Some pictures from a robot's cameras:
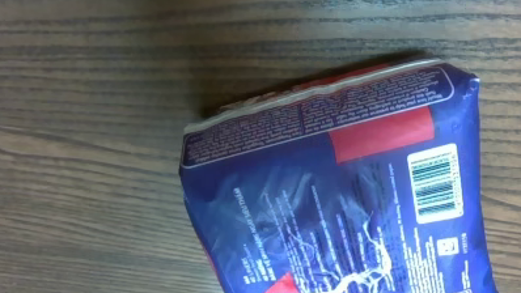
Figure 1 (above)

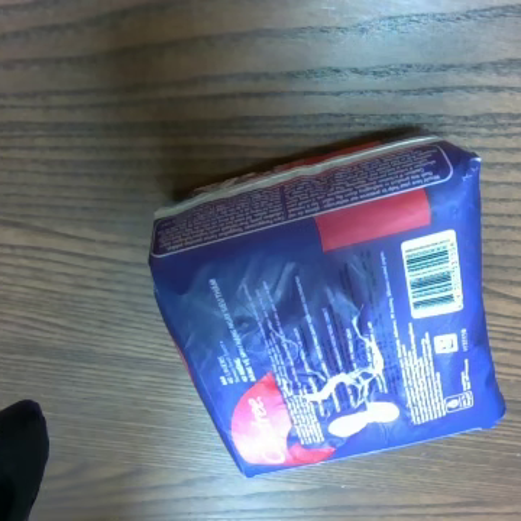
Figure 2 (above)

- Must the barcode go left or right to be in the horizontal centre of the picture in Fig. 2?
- Left.
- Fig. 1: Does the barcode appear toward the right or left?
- Right.
